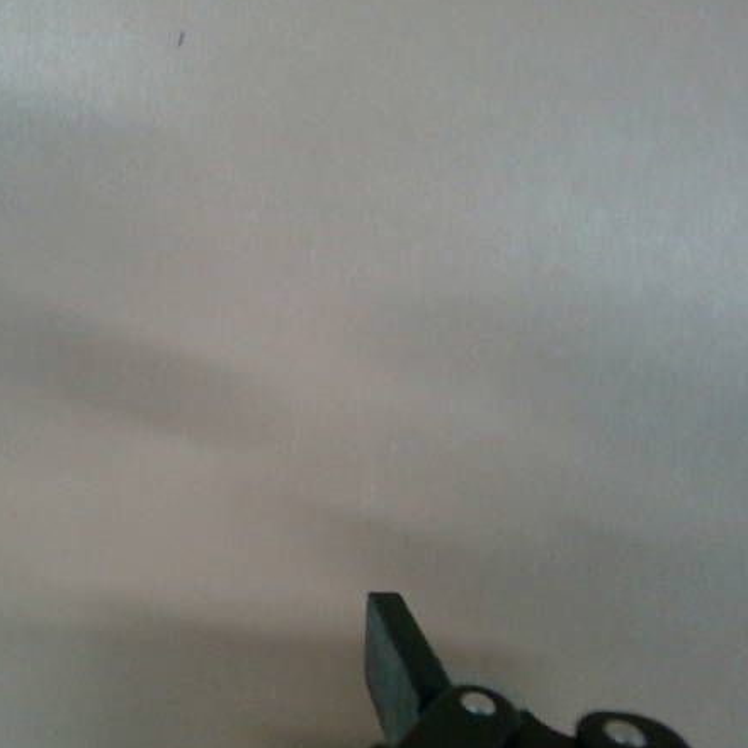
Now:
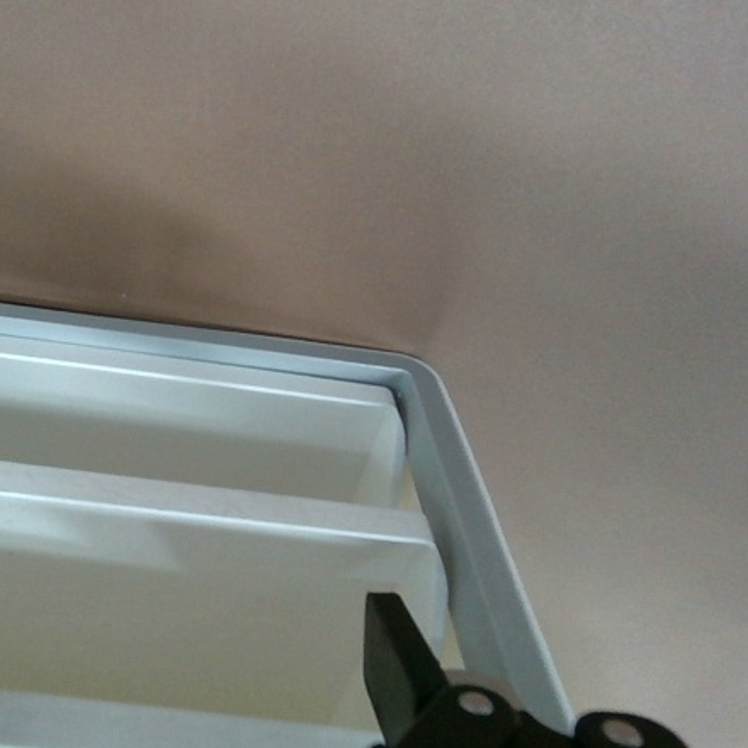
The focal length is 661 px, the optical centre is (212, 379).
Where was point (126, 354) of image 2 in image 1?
out of view
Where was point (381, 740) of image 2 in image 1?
on the gripper
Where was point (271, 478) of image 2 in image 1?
out of view
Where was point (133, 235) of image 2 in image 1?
out of view
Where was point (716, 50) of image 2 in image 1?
out of view
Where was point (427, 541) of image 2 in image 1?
out of view
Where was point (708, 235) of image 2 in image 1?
out of view
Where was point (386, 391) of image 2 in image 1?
out of view
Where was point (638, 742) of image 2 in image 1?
on the gripper
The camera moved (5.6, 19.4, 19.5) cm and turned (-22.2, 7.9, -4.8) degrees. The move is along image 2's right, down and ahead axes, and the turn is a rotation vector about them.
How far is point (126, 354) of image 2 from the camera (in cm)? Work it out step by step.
Same point in image 1: out of view, so can't triangulate
Depth ≈ 25.2 cm
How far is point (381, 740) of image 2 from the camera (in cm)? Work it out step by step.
Same point in image 1: it moves with the camera, so can't triangulate
Depth ≈ 15.6 cm
